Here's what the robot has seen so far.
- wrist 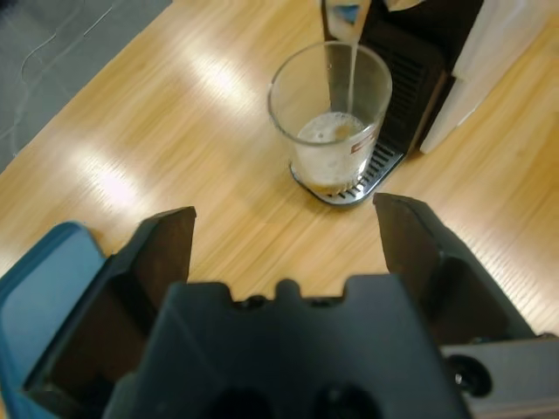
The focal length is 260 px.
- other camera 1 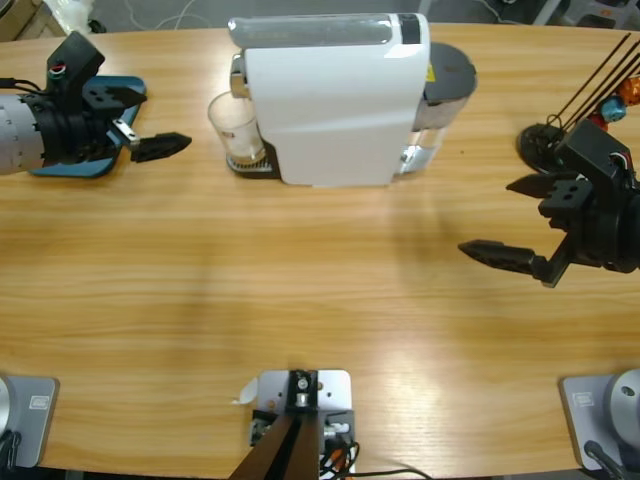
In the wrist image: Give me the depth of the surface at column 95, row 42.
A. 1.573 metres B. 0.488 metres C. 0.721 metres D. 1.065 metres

A. 1.573 metres

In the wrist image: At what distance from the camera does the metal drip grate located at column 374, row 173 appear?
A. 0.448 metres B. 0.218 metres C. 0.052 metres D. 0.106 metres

B. 0.218 metres

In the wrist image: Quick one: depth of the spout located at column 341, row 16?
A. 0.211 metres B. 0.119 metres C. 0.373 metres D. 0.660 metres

B. 0.119 metres

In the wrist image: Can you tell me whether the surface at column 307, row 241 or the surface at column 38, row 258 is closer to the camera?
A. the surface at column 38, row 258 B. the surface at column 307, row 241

B. the surface at column 307, row 241

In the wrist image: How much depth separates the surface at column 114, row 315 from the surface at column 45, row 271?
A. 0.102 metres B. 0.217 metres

B. 0.217 metres

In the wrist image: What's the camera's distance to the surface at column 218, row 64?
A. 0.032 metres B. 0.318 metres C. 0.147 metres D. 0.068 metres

B. 0.318 metres

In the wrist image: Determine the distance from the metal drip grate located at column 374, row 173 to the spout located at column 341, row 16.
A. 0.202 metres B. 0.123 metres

B. 0.123 metres

